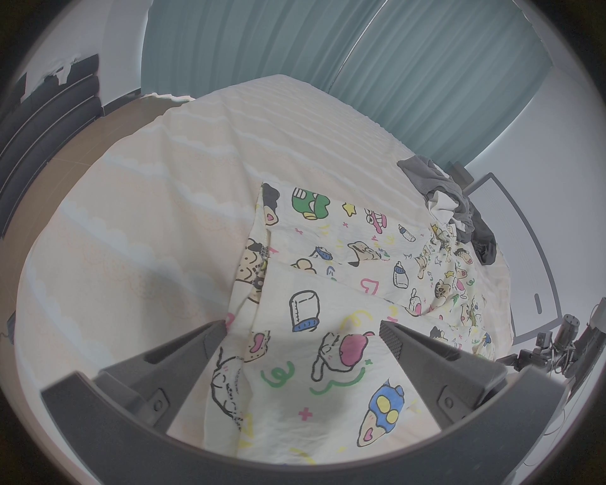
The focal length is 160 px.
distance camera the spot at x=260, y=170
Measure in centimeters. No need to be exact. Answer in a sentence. The camera sees the spot at x=260, y=170 at a depth of 19 centimeters.
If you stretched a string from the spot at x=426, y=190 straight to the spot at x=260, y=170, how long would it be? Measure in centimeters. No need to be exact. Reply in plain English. Straight-line distance, the spot at x=426, y=190 to the spot at x=260, y=170: 53 centimeters.
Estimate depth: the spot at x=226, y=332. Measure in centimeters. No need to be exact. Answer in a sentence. In this image, the depth of the spot at x=226, y=332 is roughly 9 centimeters.
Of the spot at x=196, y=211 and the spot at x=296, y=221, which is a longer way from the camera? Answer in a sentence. Measured from the camera, the farther of the spot at x=196, y=211 and the spot at x=296, y=221 is the spot at x=296, y=221.
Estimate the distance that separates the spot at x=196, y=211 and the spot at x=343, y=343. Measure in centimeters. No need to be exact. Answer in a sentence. In the real scene, the spot at x=196, y=211 and the spot at x=343, y=343 are separated by 16 centimeters, point to point.
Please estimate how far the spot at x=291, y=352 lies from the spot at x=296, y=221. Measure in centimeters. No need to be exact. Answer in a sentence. Measured point to point, the spot at x=291, y=352 and the spot at x=296, y=221 are 12 centimeters apart.
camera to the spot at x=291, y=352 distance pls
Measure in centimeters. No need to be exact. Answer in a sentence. From the viewpoint of this photo, the spot at x=291, y=352 is 9 centimeters away.
